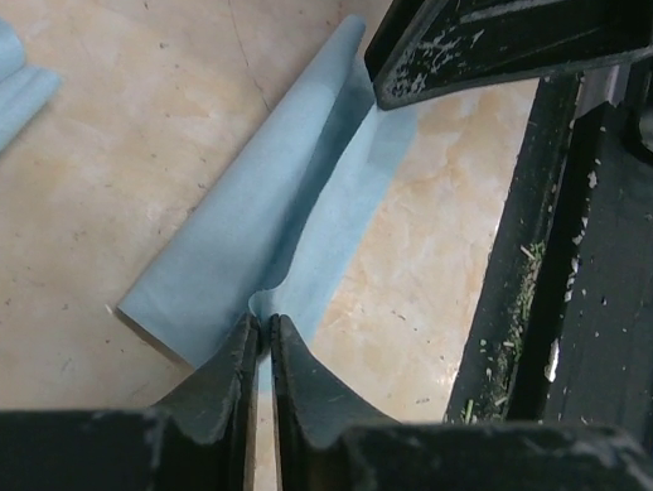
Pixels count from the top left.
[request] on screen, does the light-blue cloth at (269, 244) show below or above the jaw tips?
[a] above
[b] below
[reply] [a] above
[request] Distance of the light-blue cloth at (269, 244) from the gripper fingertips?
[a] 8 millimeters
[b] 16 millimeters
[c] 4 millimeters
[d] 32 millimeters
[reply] [d] 32 millimeters
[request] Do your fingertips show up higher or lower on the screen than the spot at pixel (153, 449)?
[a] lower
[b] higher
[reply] [b] higher
